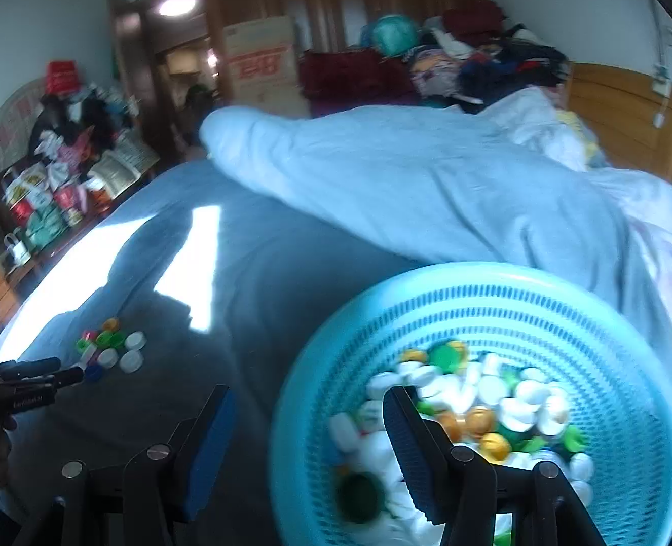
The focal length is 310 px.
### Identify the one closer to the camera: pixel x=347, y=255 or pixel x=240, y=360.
pixel x=240, y=360

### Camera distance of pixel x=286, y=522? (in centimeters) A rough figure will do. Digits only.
13

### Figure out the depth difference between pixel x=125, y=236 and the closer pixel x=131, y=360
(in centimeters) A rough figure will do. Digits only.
36

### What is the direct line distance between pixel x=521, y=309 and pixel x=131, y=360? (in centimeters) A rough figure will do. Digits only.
49

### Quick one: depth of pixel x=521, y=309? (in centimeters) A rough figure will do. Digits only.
30

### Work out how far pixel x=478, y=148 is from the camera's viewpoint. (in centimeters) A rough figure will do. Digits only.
79

